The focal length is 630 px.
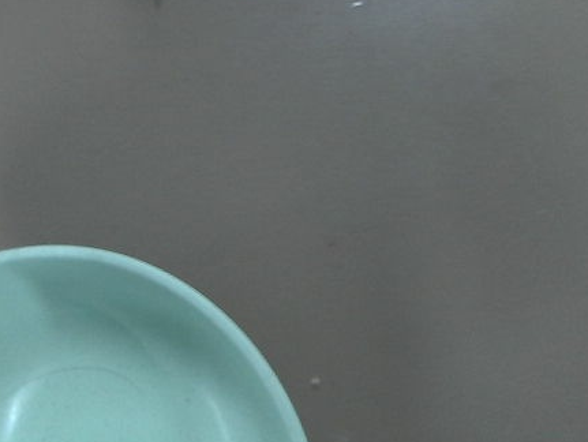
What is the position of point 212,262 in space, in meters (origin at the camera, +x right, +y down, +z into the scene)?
(-0.042, 0.021, 0.323)

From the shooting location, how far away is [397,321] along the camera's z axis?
0.310m

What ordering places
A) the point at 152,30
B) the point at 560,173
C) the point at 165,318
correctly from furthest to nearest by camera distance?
the point at 152,30 > the point at 560,173 > the point at 165,318

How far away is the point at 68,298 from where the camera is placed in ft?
0.680

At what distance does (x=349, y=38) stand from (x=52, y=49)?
0.538ft

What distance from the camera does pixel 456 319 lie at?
0.307 metres

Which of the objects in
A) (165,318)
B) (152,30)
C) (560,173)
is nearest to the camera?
(165,318)

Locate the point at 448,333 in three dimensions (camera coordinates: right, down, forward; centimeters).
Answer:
(7.3, 5.3, 30.7)

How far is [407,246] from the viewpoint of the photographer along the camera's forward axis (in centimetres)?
31.1

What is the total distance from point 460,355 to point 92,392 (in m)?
0.172

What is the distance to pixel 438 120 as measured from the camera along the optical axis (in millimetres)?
311

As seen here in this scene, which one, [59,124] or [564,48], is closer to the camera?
[564,48]

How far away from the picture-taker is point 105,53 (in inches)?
13.17

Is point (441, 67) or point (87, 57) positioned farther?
point (87, 57)

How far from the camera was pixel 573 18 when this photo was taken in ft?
0.999

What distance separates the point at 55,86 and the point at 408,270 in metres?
0.213

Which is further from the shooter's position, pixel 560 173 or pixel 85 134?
pixel 85 134

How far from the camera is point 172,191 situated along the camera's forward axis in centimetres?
32.7

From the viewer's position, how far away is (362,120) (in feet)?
1.036

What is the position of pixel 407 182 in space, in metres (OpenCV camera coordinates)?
(0.055, -0.019, 0.312)

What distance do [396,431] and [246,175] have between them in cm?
14.3

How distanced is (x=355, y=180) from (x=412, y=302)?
0.212 feet

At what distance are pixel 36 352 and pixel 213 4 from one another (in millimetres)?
202
